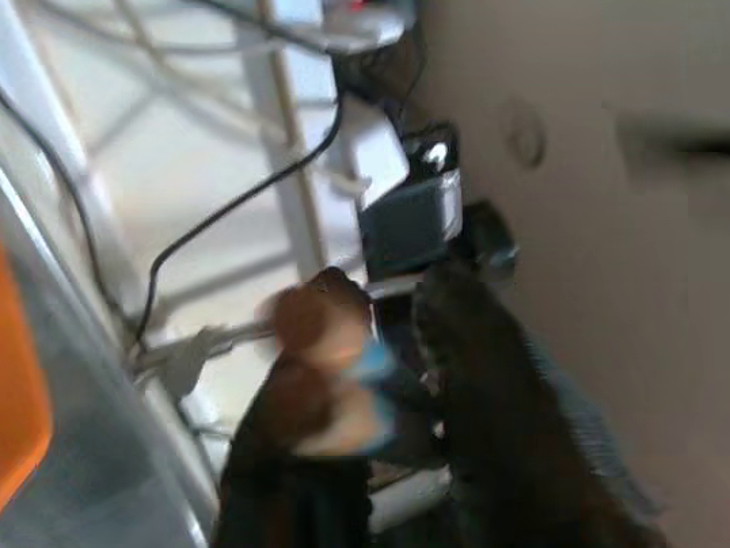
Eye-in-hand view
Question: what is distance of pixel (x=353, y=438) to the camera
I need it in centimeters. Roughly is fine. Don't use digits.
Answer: Seven centimetres

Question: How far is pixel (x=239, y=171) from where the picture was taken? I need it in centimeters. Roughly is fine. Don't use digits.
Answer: Forty-eight centimetres

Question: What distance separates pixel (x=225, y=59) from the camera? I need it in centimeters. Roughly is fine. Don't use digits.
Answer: Forty-one centimetres

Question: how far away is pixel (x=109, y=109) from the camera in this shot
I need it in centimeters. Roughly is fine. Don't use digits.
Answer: Forty-one centimetres

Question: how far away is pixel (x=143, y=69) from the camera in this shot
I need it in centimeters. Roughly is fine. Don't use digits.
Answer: Forty centimetres

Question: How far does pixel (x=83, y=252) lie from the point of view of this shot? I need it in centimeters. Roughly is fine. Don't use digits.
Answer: Forty centimetres

